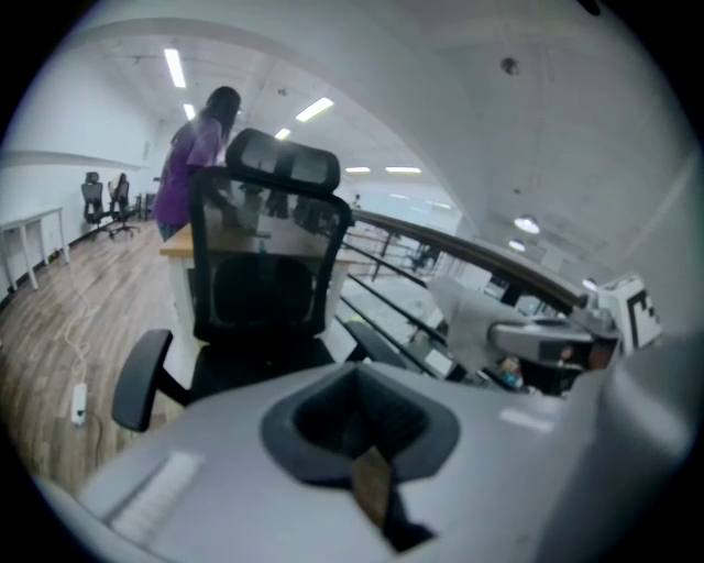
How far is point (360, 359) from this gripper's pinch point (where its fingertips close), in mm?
430

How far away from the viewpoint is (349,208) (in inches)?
22.45

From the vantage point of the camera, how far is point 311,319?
604 mm

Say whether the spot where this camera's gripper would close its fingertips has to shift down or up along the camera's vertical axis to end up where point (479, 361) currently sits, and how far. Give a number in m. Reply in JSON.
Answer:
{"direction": "down", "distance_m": 0.040}

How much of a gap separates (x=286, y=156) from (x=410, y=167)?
4.969m

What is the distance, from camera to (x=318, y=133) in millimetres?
3512

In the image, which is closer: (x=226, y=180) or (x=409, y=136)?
(x=226, y=180)

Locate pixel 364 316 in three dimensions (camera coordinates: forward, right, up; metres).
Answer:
(0.984, 0.073, -0.206)

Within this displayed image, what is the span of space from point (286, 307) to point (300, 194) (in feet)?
1.234

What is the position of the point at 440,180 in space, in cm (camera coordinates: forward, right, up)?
(260.0, 165.2, 191.1)

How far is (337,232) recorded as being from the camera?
574 millimetres

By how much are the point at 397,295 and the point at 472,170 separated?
2.884m

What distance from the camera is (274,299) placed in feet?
1.662

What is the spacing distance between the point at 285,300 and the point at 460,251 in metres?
0.644

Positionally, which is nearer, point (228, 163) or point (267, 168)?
point (228, 163)

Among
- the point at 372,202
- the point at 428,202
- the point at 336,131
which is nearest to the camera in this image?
the point at 336,131

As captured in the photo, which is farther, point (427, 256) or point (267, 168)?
point (427, 256)

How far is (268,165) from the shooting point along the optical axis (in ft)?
1.310

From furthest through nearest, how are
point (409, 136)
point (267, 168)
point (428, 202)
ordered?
point (428, 202)
point (409, 136)
point (267, 168)

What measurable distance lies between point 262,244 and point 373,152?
16.720ft

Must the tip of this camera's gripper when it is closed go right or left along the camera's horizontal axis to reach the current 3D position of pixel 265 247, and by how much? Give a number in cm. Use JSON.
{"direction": "left", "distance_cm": 27.0}

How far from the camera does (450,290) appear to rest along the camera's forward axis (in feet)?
0.606

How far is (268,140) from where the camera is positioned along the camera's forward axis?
37.4cm

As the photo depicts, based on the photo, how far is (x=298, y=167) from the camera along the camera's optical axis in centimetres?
44.3

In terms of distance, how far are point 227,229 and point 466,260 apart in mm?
785

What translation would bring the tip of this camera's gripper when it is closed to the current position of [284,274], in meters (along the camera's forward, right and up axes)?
(0.396, -0.227, 0.079)

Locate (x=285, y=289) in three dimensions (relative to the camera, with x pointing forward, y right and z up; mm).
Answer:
(519, -220, -25)
